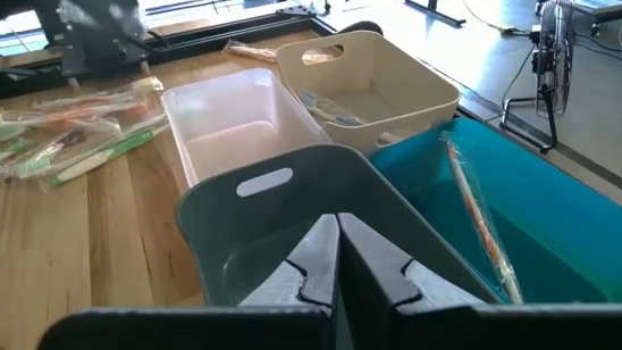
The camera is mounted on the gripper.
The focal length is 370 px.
the teal bin located at (527, 221) distance to camera - 31.4 centimeters
sensor-to-dark grey bin located at (300, 221) distance - 32.5 centimeters
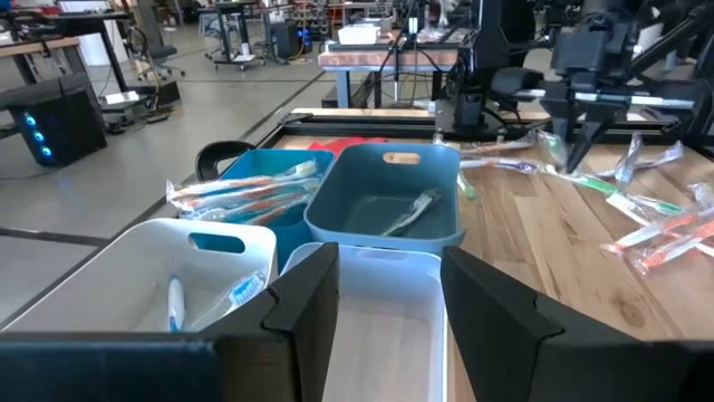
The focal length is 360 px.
the white bin located at (384, 334) distance to camera - 30.6 centimeters
sensor-to-spot at (287, 96) distance - 413.3 centimeters
